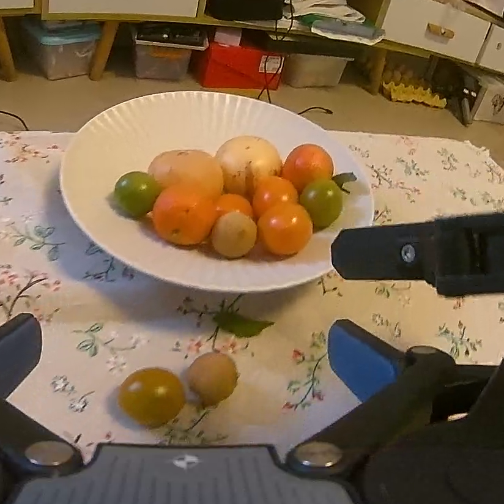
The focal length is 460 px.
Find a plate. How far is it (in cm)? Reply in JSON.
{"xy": [122, 140], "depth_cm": 33.4}
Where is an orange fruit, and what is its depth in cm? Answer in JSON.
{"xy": [183, 213], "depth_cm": 25.9}
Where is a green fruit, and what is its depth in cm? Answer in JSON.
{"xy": [136, 191], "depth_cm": 27.4}
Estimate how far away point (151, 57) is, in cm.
112.5
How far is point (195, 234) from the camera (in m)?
0.264
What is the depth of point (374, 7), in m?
1.112
